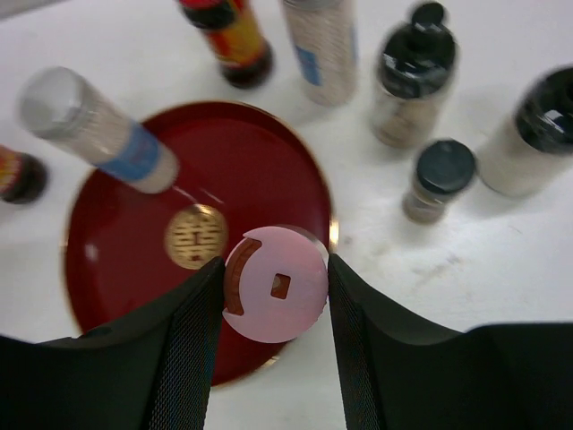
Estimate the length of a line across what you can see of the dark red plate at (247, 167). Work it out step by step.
True size ≈ 28.6 cm
Edge pixels: (67, 240), (310, 157)
Size in the image = √((310 - 67)² + (240 - 157)²) = 257 px
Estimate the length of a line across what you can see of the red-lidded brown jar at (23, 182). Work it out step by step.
True size ≈ 6.0 cm
Edge pixels: (23, 153), (23, 202)
Size in the image = 202 - 153 = 49 px
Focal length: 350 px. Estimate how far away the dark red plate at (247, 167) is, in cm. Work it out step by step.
Depth = focal length · true size / size in the image = 350 · 28.6 / 257 = 38.9 cm
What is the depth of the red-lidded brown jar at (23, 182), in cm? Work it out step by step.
Depth = focal length · true size / size in the image = 350 · 6.0 / 49 = 42.9 cm
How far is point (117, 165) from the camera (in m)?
0.33
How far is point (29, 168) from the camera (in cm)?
41.8
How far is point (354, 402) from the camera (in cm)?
8.8
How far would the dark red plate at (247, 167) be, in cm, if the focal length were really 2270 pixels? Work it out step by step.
Depth = focal length · true size / size in the image = 2270 · 28.6 / 257 = 252.6 cm
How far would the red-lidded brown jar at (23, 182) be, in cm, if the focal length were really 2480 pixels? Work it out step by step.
Depth = focal length · true size / size in the image = 2480 · 6.0 / 49 = 303.7 cm
